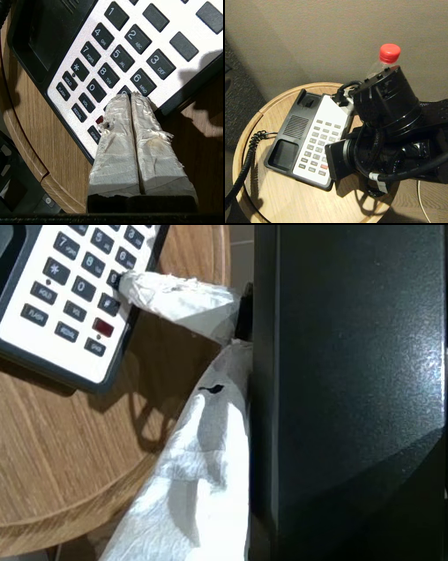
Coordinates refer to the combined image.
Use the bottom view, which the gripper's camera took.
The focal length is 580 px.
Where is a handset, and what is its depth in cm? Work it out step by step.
Pixel: (350, 334)
Endpoints: (253, 380), (442, 369)
Apparent size = sqrt((442 - 253)^2 + (380 - 369)^2) = 189 px
Actual size ≈ 3.3 cm
Distance = focal length * actual size / apparent size = 580 * 3.3 / 189 = 10.1 cm
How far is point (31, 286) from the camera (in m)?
0.292
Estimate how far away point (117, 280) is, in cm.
34.1
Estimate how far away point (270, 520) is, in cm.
9.3
